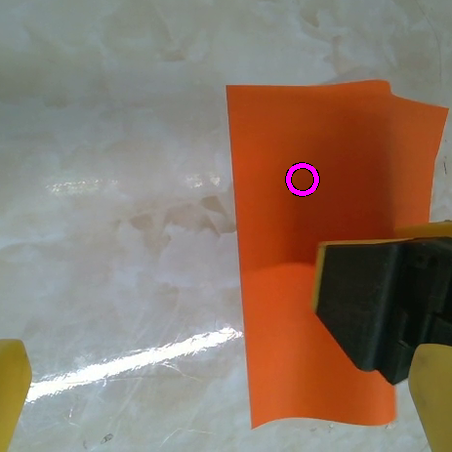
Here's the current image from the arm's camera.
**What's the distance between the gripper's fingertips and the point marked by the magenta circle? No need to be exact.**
143 mm.

